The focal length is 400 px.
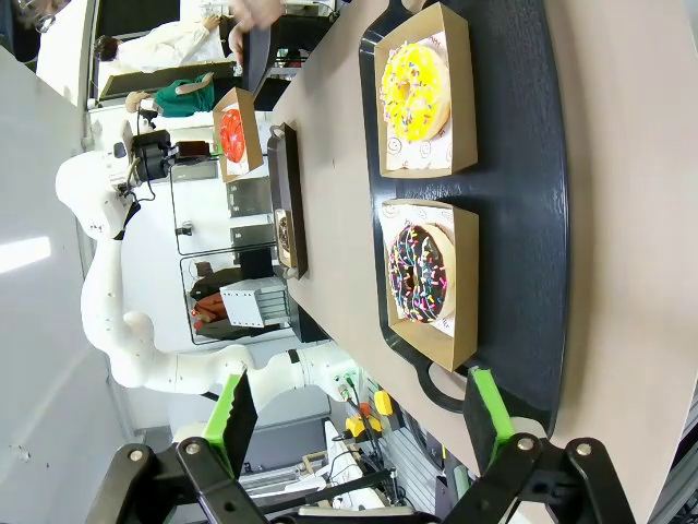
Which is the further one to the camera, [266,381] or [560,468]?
[266,381]

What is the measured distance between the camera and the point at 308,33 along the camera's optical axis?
2.114 metres

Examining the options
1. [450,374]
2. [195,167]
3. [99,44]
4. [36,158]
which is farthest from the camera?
[195,167]

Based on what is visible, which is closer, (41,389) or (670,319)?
(670,319)

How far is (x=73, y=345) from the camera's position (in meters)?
2.729

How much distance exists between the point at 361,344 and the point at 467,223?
1.327 ft

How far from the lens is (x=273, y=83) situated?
8.891ft

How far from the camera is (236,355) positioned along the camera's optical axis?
3.645 feet

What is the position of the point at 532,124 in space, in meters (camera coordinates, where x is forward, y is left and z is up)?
(0.244, -0.128, 0.103)

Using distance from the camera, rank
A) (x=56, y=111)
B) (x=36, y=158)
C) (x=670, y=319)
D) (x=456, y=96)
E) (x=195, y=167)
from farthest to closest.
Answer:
1. (x=195, y=167)
2. (x=56, y=111)
3. (x=36, y=158)
4. (x=456, y=96)
5. (x=670, y=319)

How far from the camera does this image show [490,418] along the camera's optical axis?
3.99 inches

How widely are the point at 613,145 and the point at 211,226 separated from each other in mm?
4274

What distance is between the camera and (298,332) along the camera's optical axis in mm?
1967

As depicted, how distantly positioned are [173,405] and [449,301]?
4.528m

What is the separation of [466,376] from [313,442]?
16.397 feet

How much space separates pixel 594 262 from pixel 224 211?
4263mm

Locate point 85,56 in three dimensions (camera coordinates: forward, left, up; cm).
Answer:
(301.4, 274.9, 224.7)

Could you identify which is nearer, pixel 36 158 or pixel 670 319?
pixel 670 319

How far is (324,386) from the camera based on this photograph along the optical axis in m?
1.127

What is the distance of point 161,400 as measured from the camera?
3987mm

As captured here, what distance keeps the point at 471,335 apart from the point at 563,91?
213 mm

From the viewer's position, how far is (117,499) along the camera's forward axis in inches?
2.74

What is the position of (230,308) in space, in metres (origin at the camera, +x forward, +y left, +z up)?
(2.216, 0.690, -0.207)
